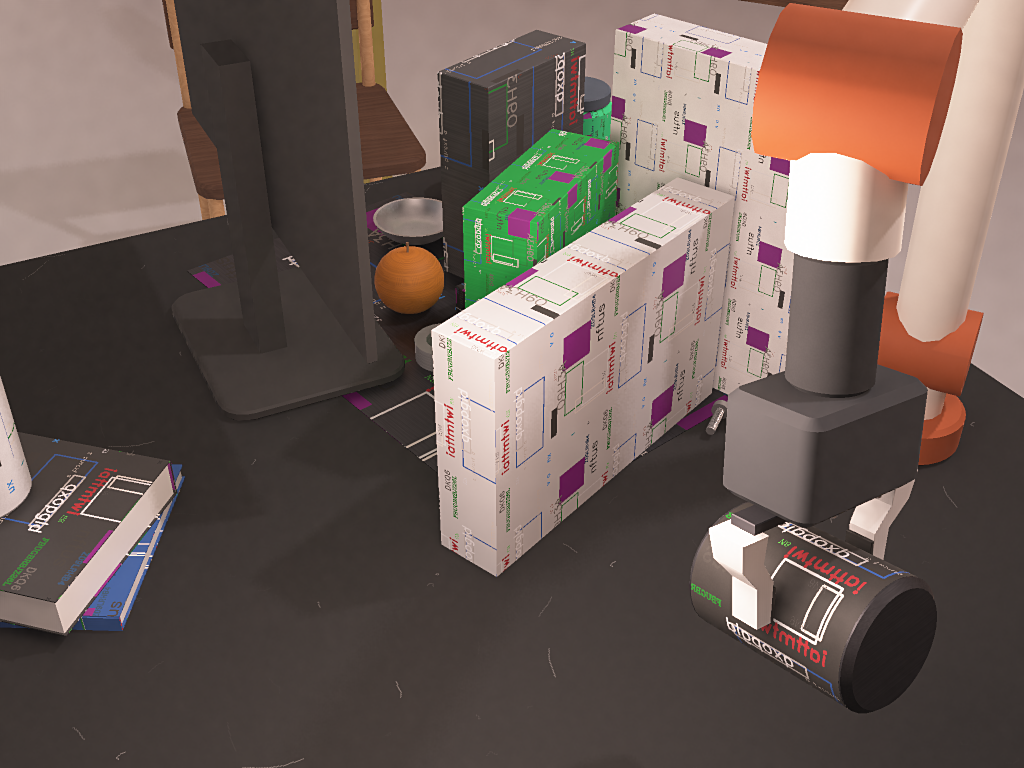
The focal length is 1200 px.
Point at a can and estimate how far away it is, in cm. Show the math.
Position in the image: (828, 615)
Endpoints: (780, 666), (843, 541)
Apparent size = sqrt((843 - 780)**2 + (666 - 541)**2) = 140 px
Actual size ~ 7.1 cm
Depth = focal length * actual size / apparent size = 1200 * 7.1 / 140 = 60.9 cm
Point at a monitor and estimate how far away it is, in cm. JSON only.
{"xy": [288, 189], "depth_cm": 94.7}
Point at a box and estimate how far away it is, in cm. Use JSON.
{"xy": [576, 370], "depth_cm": 85.2}
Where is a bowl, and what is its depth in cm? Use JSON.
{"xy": [411, 220], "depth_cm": 131.3}
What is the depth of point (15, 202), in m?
3.154
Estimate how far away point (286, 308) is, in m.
1.156
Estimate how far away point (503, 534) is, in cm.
85.8
